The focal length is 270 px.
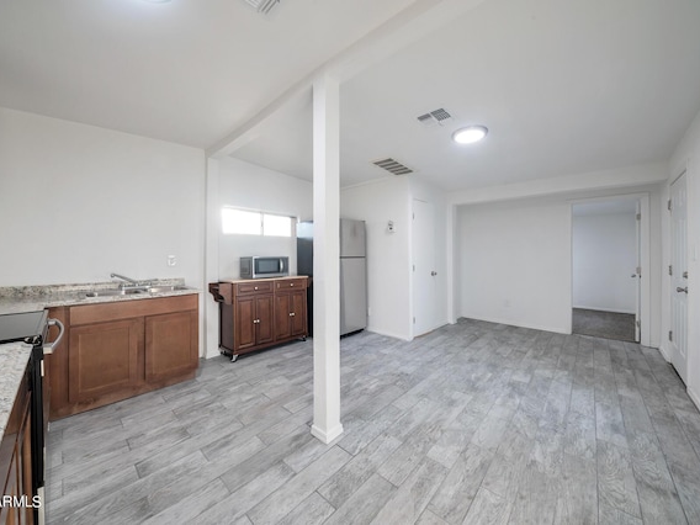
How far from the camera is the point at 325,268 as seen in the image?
6.07 ft

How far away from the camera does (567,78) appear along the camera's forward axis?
1870 millimetres

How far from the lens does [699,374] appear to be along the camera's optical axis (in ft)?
7.31

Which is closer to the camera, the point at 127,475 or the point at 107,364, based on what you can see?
the point at 127,475

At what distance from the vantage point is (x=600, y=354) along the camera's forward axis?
11.4 ft

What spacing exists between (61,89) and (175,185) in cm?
118

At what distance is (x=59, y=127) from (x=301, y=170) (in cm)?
246

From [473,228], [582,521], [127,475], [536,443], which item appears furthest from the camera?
[473,228]

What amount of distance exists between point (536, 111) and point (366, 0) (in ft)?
5.59

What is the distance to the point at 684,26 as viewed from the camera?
1.48m

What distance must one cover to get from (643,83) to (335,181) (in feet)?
7.33

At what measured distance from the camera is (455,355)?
3438 mm

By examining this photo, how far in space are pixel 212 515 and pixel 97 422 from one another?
142 centimetres

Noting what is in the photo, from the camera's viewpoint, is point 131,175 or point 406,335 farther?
point 406,335

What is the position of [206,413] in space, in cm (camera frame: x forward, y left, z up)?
(215, 113, -119)

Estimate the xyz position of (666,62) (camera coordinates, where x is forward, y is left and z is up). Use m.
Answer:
(1.72, -1.96, 1.24)

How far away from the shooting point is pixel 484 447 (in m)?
1.79

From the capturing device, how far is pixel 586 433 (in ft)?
6.38

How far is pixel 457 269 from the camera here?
548 centimetres

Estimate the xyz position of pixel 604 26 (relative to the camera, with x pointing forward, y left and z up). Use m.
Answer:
(1.48, -1.36, 1.26)

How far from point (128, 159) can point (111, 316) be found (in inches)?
65.6

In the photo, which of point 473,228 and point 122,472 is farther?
point 473,228

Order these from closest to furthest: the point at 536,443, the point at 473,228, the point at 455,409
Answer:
the point at 536,443
the point at 455,409
the point at 473,228
